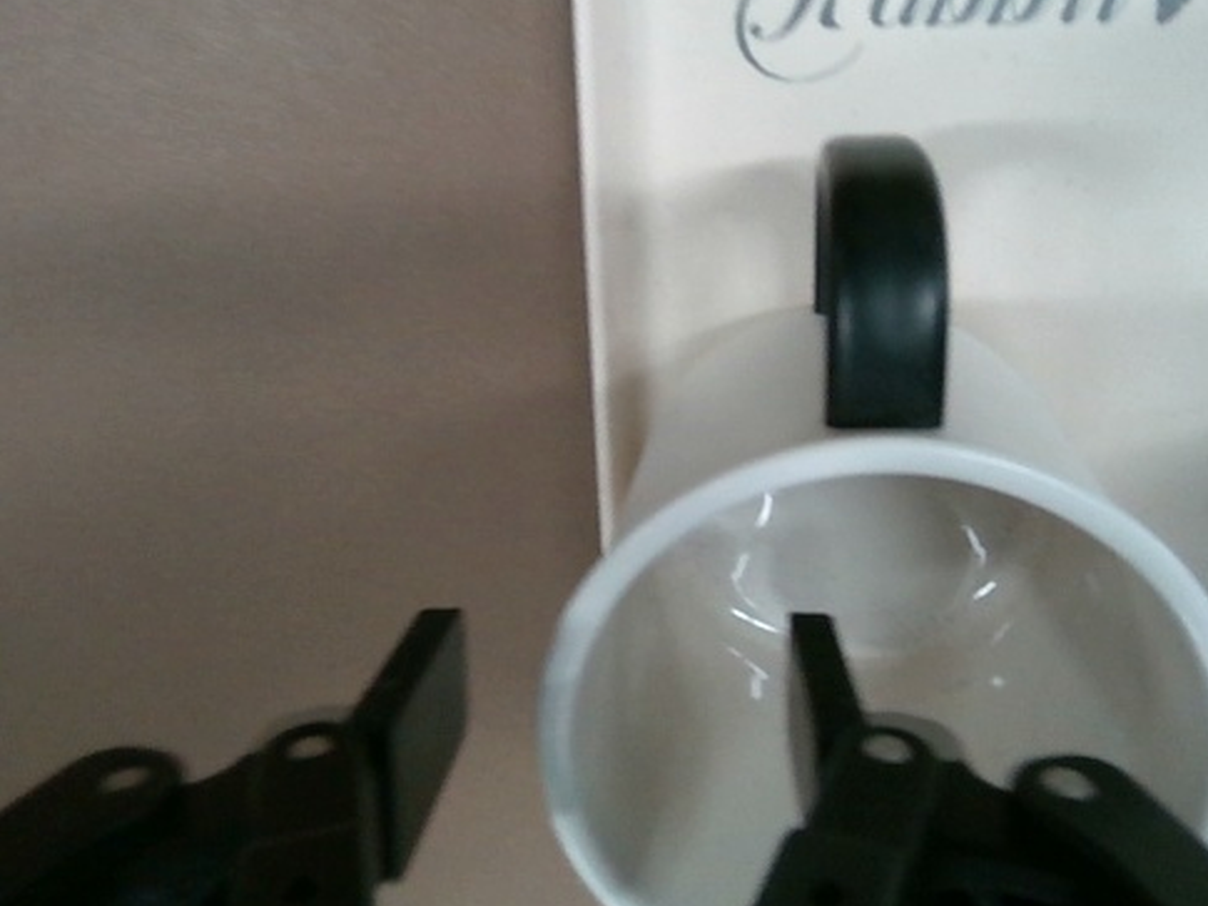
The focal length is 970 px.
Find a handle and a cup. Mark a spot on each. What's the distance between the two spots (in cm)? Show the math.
Handle: pixel (882, 230), depth ~ 12.5 cm
Cup: pixel (850, 461), depth ~ 12.0 cm
Offset across the image ~ 3.0 cm
Depth offset = 12.5 - 12.0 = 0.5 cm
Straight-line distance = sqrt(offset across the image**2 + depth offset**2) = sqrt(3.0**2 + 0.5**2) = 3.0 cm
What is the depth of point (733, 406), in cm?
15.4
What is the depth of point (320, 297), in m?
0.214
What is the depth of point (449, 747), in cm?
15.4
